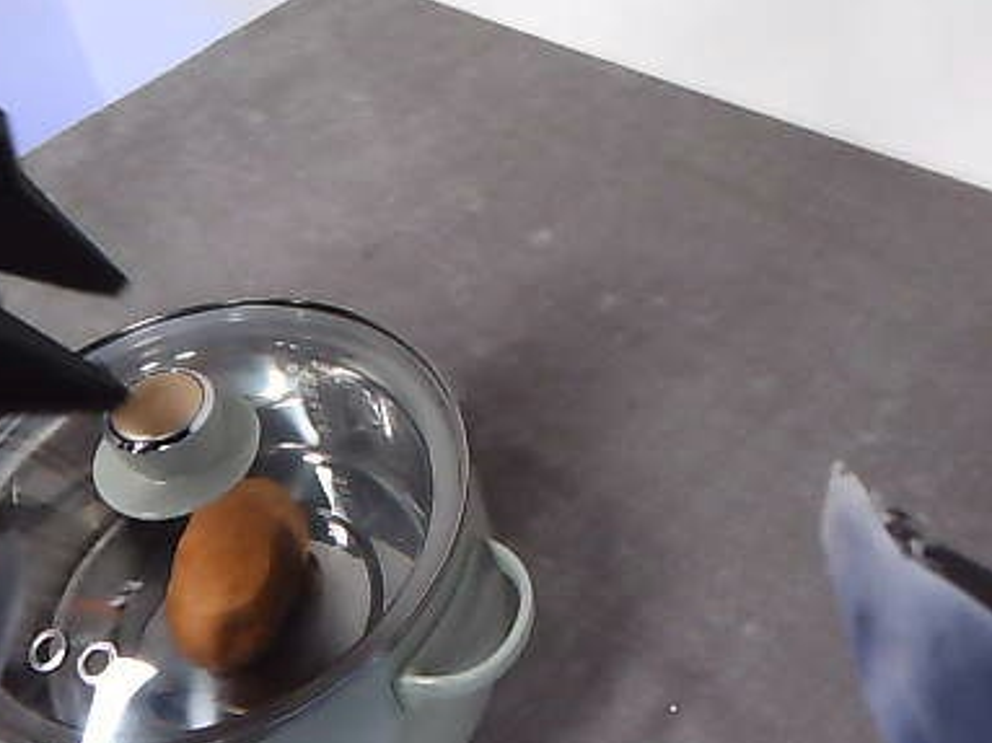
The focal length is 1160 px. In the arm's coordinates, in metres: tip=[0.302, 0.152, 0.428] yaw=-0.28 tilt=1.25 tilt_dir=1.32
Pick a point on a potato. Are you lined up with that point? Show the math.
Potato: at (239, 573)
Going straight down, the gripper lands: below the image
Offset right in the image ≈ -0.107 m
Offset up in the image ≈ 0.232 m
Image right, in the arm's axes = (cos(yaw), sin(yaw)) = (cos(-0.28), sin(-0.28)) = (0.961, -0.276)
Image up, in the arm's axes = (-sin(yaw), cos(yaw)) = (0.276, 0.961)
Move = offset right * image right + offset up * image up = -0.107 * (0.961, -0.276) + 0.232 * (0.276, 0.961) = (-0.039, 0.252) m
New position = tip + move = (0.302, 0.152) + (-0.039, 0.252) = (0.263, 0.404) m
Length of the move = sqrt((-0.039)^2 + 0.252^2) = 0.255 m
Lined up (within 0.02 m)? 0.255 >= 0.02, so no
